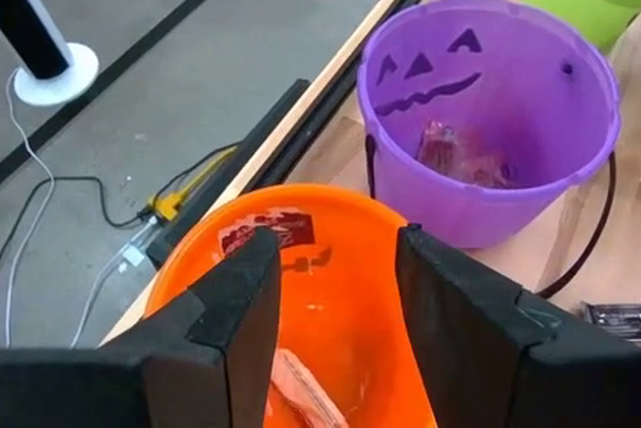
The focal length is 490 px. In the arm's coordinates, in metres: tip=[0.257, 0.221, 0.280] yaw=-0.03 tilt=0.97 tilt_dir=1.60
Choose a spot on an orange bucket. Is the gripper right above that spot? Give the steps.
Orange bucket: at (337, 227)
Spot straight below the gripper: (347, 422)
Error right in the picture: about 0.000 m
Error up in the picture: about 0.100 m
Picture right, in the arm's axes = (cos(yaw), sin(yaw)) = (cos(-0.03), sin(-0.03)) = (1.000, -0.030)
Picture up, in the arm's axes = (-sin(yaw), cos(yaw)) = (0.030, 1.000)
Move = error right * picture right + error up * picture up = 0.000 * (1.000, -0.030) + 0.100 * (0.030, 1.000) = (0.003, 0.100) m
Goal = tip + move = (0.257, 0.221) + (0.003, 0.100) = (0.260, 0.321) m
Length of the move = sqrt(0.003^2 + 0.100^2) = 0.100 m
Lined up (within 0.02 m)? 0.100 >= 0.02, so no
